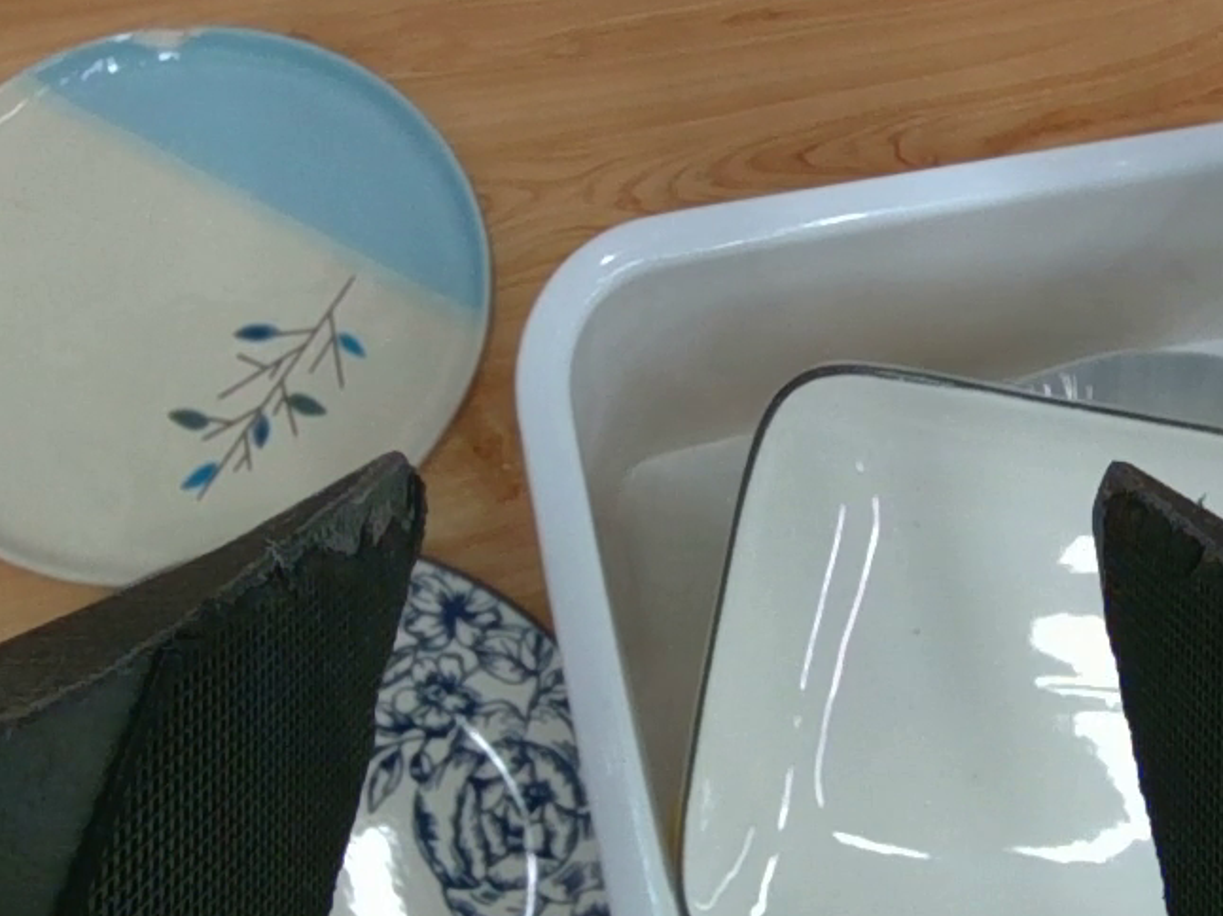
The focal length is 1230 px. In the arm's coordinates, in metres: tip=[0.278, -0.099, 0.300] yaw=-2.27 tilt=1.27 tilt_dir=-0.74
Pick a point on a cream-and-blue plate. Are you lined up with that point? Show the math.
Cream-and-blue plate: at (158, 296)
Spot straight below the gripper: (629, 712)
Offset right in the picture ≈ -0.172 m
Offset up in the picture ≈ 0.135 m
Picture right, in the arm's axes = (cos(yaw), sin(yaw)) = (cos(-2.27), sin(-2.27)) = (-0.644, -0.765)
Picture up, in the arm's axes = (-sin(yaw), cos(yaw)) = (0.765, -0.644)
Move = offset right * picture right + offset up * picture up = -0.172 * (-0.644, -0.765) + 0.135 * (0.765, -0.644) = (0.214, 0.045) m
Target = tip + move = (0.278, -0.099) + (0.214, 0.045) = (0.492, -0.054) m
Length of the move = sqrt(0.214^2 + 0.045^2) = 0.219 m
Lined up (within 0.02 m)? 0.219 >= 0.02, so no
